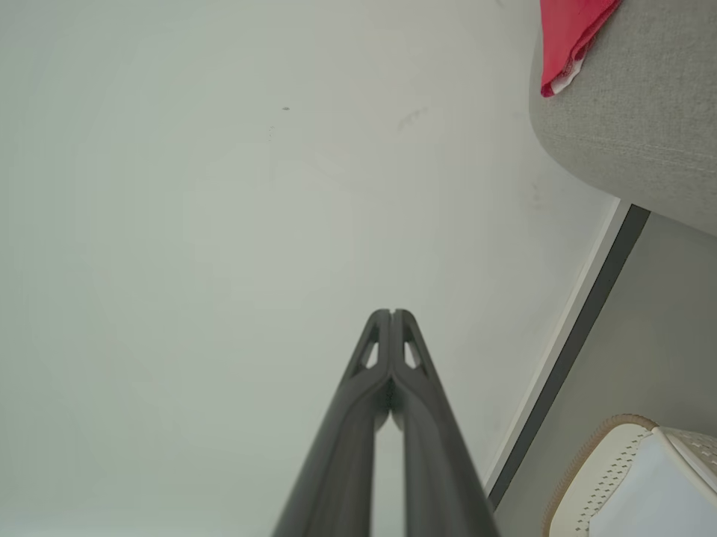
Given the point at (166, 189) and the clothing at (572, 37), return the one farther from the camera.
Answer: the point at (166, 189)
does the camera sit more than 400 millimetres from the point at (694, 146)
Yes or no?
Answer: no
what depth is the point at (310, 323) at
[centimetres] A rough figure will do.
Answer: roughly 65 centimetres
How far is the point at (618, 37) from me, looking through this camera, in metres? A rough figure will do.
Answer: roughly 0.23 metres
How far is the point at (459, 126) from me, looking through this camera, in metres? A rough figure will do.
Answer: roughly 0.53 metres
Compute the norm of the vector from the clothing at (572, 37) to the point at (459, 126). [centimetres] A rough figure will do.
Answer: roughly 28 centimetres
